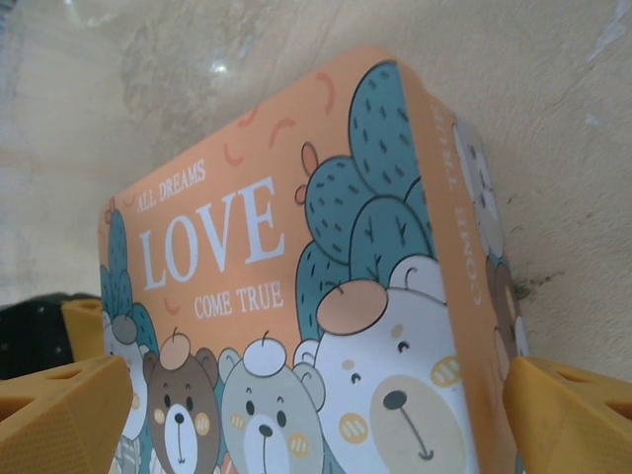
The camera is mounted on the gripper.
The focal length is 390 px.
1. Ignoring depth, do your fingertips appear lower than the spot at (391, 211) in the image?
Yes.
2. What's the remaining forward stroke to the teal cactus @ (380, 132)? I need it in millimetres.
26 millimetres.
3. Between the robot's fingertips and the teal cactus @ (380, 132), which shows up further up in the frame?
The teal cactus @ (380, 132).
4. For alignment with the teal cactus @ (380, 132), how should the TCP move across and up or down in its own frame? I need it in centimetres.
1.4 centimetres to the right, 5.5 centimetres up.
